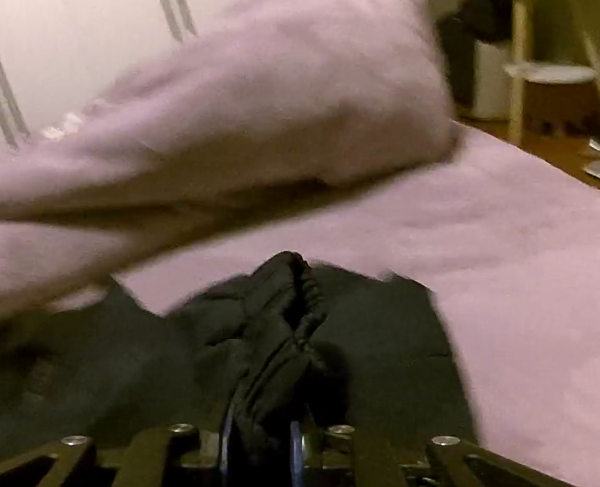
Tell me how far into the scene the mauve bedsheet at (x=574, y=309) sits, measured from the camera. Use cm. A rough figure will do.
27
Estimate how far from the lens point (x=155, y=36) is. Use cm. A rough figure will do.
171
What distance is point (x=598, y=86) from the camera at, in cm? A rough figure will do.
155
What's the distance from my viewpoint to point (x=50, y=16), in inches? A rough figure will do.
61
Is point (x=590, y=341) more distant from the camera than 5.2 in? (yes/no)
yes
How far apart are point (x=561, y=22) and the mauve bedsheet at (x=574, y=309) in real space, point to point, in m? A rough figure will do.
1.85
